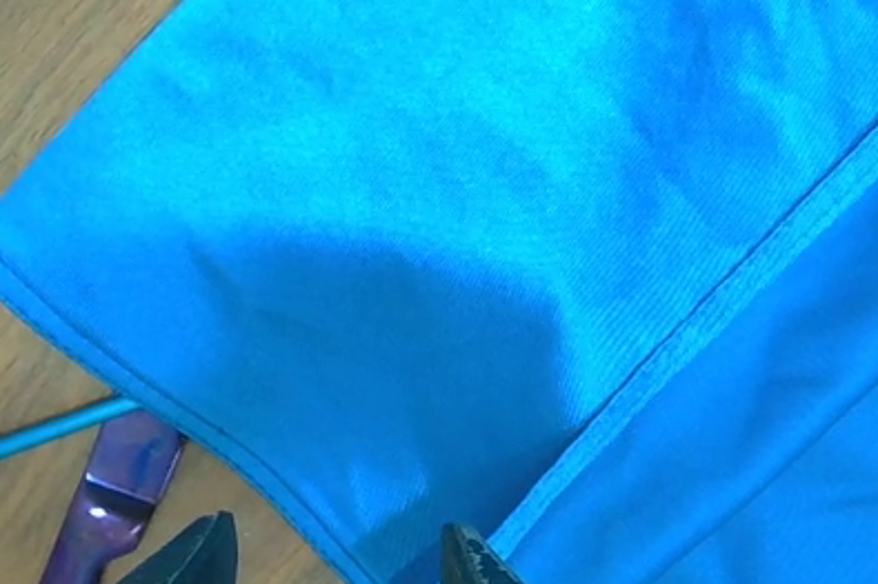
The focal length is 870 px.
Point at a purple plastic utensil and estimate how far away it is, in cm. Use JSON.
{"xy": [134, 456], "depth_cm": 20.4}
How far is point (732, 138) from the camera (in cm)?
19.3
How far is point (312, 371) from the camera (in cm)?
19.7
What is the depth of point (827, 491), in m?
0.219
